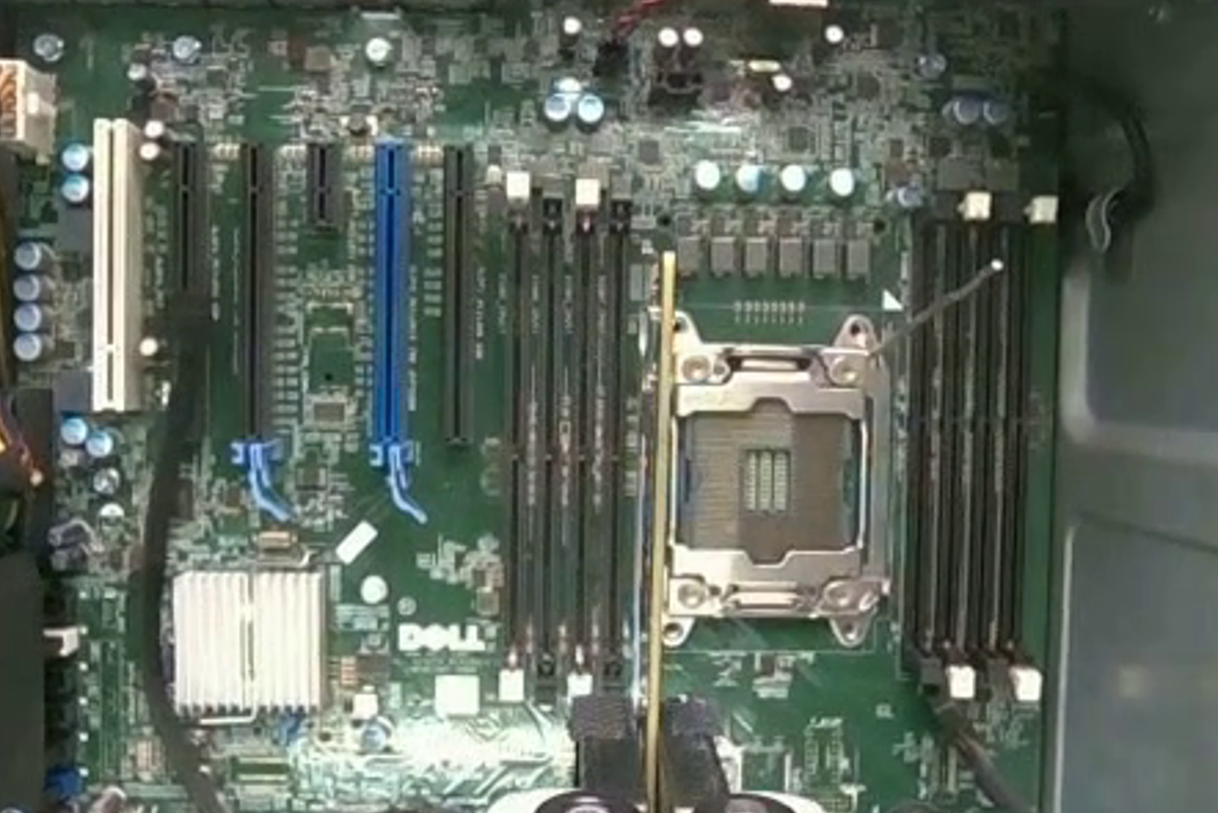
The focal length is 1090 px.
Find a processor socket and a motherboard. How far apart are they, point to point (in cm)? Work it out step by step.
Processor socket: pixel (781, 428), depth ≈ 33.5 cm
Motherboard: pixel (425, 210), depth ≈ 33.3 cm
Difference in the image plane ≈ 12.8 cm
Depth difference = 33.5 − 33.3 = 0.2 cm
Distance = √(difference in the image plane² + depth difference²) = √(12.8² + 0.2²) = 12.8 cm
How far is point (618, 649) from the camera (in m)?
0.34
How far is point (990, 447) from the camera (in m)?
0.34
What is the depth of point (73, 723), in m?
0.34
